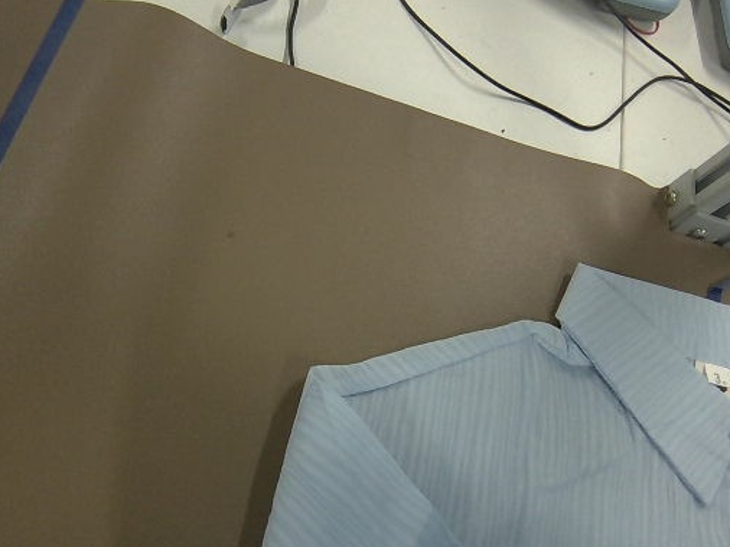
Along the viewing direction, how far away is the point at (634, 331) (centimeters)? Roughly 37.5 centimeters.
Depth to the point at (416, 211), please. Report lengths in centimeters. Roughly 37.3 centimeters.
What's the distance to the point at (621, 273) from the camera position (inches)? Roughly 15.5 inches.
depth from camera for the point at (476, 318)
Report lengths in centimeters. Roughly 35.6 centimeters.
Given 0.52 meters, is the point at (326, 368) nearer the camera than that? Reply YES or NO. YES.
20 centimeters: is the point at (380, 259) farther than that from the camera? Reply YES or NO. YES.
